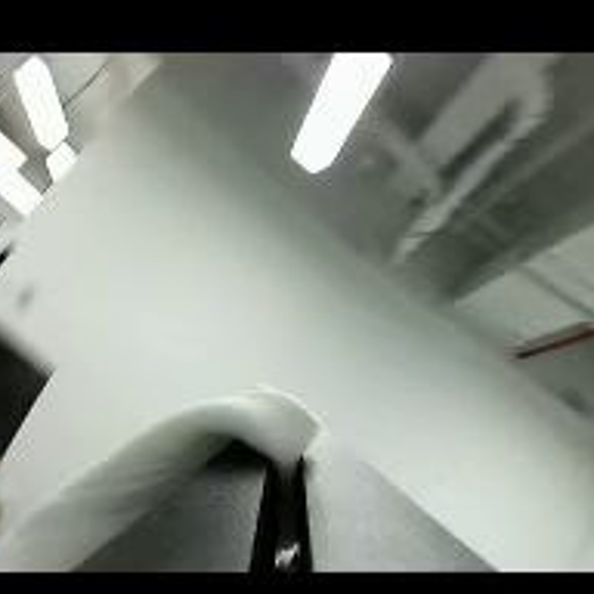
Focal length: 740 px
- distance from camera to point (450, 413)? Give it in m. Use a full sentence.
- Looking through the camera, point (450, 413) is about 3.51m away.
- distance camera point (335, 391)
Give it in m. Use a full sentence.
- Point (335, 391) appears at a camera distance of 3.39m.
- depth from camera for point (47, 314)
Give it in m. Use a full sentence.
- From the viewpoint of this photo, point (47, 314) is 3.15m away.
- Depth estimate for point (190, 304), please. Give it in m. Use a full sentence.
- The camera's distance to point (190, 304) comes out to 3.33m.
- How far from the camera would you say point (499, 440) is? Give it in m. Use a full sentence.
- Measured from the camera, point (499, 440) is 3.54m away.
- Compute the depth of point (187, 258) in camera coordinates. Give it in m. Use a full sentence.
- Point (187, 258) appears at a camera distance of 3.38m.
- how far away is point (131, 270) from the camera in this shot
Give it in m. Use a full sentence.
- In camera coordinates, point (131, 270) has a depth of 3.30m.
- I want to know how far point (499, 440) is from point (190, 304). Give it in m. Use a full sentence.
- In the real scene, point (499, 440) and point (190, 304) are separated by 1.60m, point to point.
